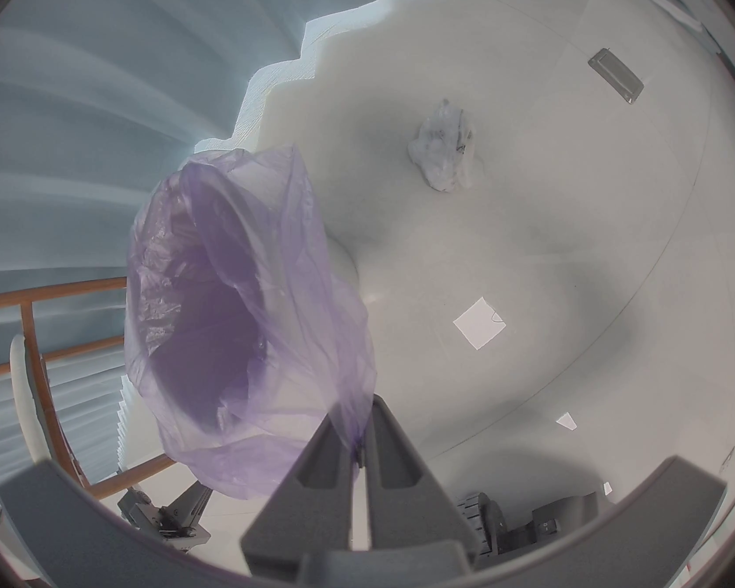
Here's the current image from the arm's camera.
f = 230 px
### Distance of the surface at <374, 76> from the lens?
31.2 centimetres.

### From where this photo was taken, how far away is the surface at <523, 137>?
26.6 centimetres.

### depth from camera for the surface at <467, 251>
31.0 centimetres.

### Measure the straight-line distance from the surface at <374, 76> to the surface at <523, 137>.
28.2 centimetres.

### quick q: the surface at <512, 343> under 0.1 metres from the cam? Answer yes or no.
No.

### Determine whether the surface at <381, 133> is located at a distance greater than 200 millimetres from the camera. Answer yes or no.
Yes.

